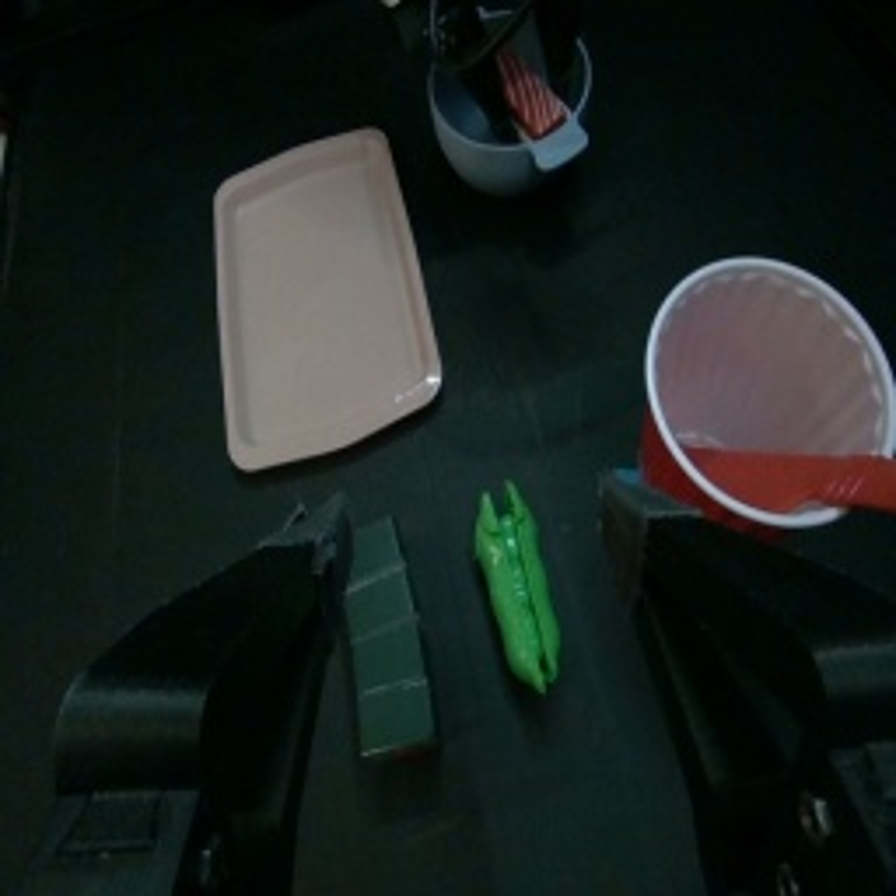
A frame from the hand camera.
Compared to 60mm, is the pink tray wider?
(A) No
(B) Yes
Answer: B
What's the depth to the green pea pod?
(A) 169mm
(B) 929mm
(C) 298mm
(D) 527mm
Answer: C
longest dimension the pink tray
(A) 228mm
(B) 442mm
Answer: A
For this photo, is the dark green block or the pink tray closer to the camera?
(A) the pink tray
(B) the dark green block
Answer: B
In this picture, how far from the camera is the sushi?
(A) 379mm
(B) 681mm
(C) 211mm
Answer: A
